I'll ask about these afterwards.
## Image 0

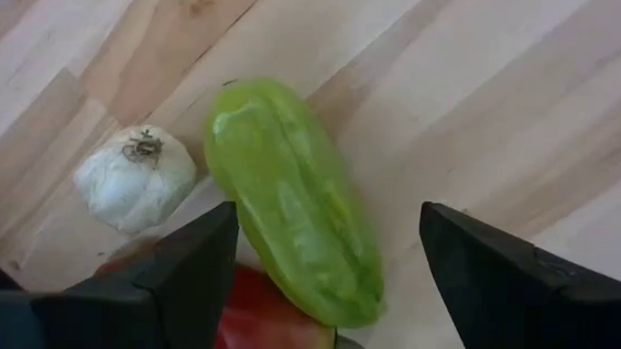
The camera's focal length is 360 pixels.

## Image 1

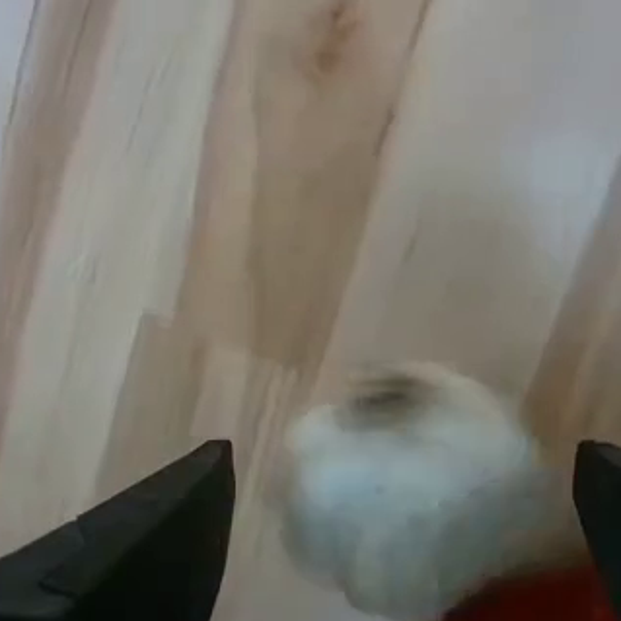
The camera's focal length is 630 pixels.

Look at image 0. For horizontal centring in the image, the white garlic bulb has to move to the right.
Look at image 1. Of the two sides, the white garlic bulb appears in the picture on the right.
